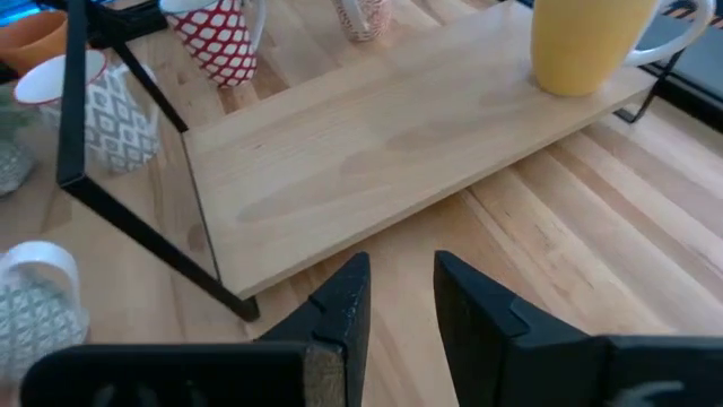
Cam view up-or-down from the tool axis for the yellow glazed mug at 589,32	up
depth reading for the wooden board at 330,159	0.317 m
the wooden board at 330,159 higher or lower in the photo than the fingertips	higher
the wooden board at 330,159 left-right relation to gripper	left
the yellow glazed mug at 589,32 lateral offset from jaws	right by 0.150 m
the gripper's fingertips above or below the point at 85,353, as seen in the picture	above
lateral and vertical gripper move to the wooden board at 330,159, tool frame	left by 0.043 m and down by 0.020 m
